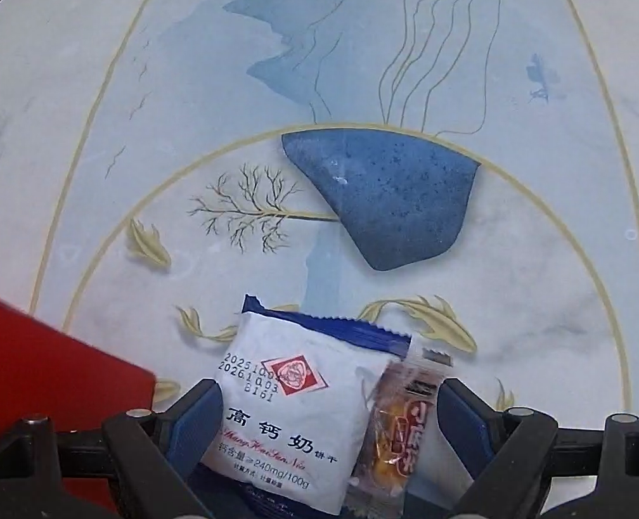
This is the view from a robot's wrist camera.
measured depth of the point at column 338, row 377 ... 158 mm
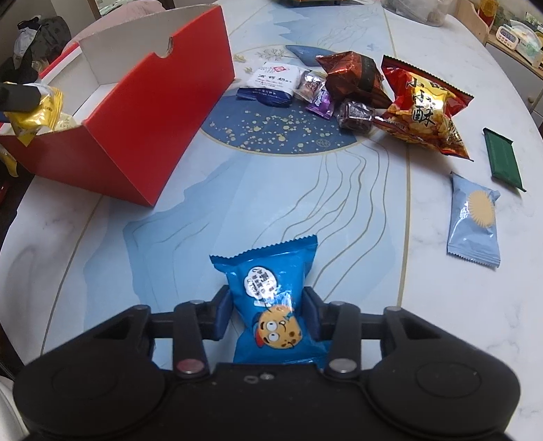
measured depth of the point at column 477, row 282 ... 162 mm
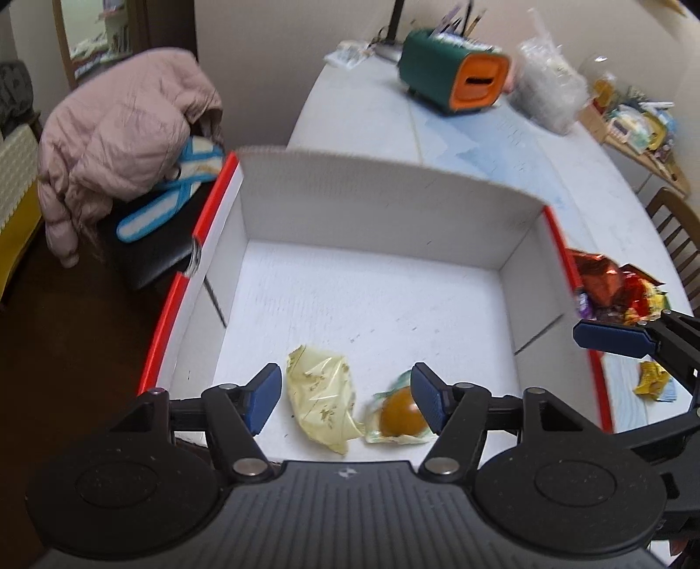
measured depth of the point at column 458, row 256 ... 320 mm
